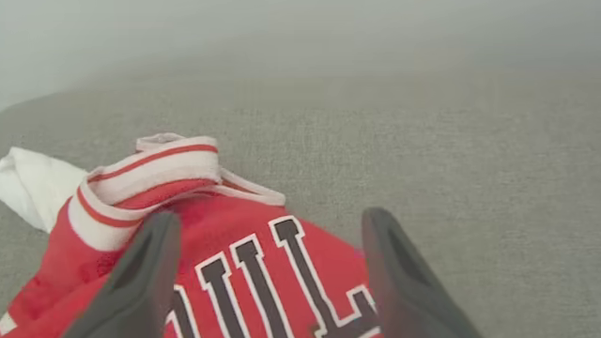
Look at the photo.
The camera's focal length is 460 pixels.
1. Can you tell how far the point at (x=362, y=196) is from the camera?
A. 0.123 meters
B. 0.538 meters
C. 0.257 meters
C. 0.257 meters
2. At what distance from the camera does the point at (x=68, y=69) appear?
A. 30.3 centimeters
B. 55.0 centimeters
B. 55.0 centimeters
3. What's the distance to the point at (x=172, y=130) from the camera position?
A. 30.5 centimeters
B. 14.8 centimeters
A. 30.5 centimeters
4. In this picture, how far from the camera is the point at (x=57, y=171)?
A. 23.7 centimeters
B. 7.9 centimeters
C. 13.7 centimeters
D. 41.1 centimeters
A. 23.7 centimeters
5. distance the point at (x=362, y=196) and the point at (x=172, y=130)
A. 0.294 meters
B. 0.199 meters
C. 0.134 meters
C. 0.134 meters
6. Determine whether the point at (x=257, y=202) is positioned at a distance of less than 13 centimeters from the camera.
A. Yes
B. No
B. No
